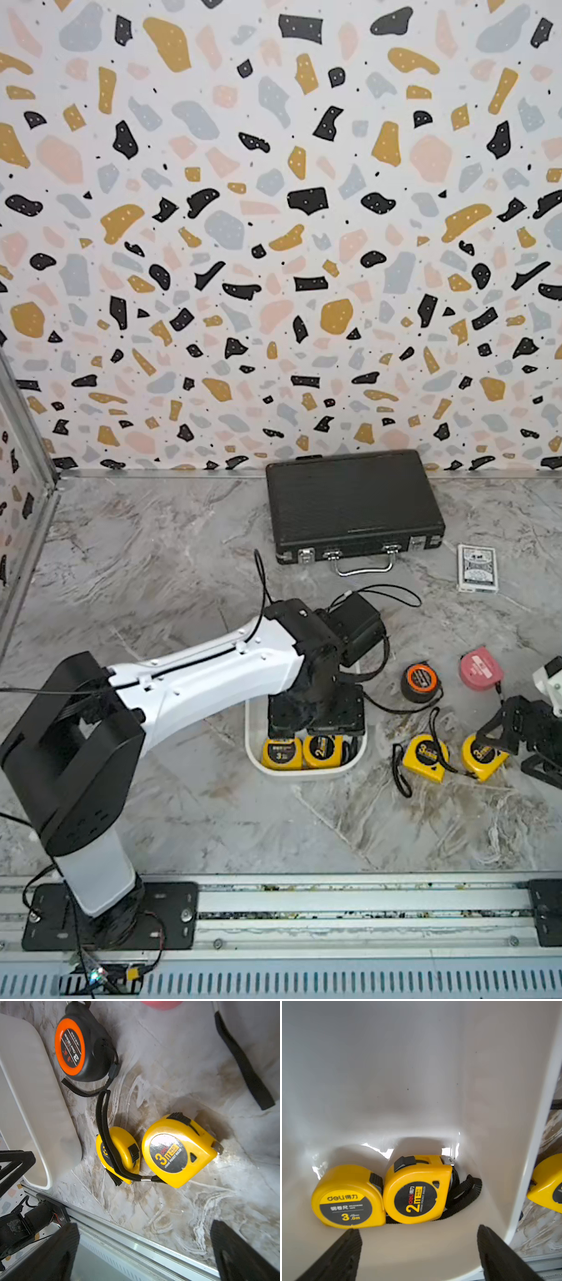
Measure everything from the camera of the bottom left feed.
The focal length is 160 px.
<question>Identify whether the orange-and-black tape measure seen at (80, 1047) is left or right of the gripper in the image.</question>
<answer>left</answer>
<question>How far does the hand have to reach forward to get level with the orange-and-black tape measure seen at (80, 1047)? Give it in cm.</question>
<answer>9.7 centimeters forward.</answer>
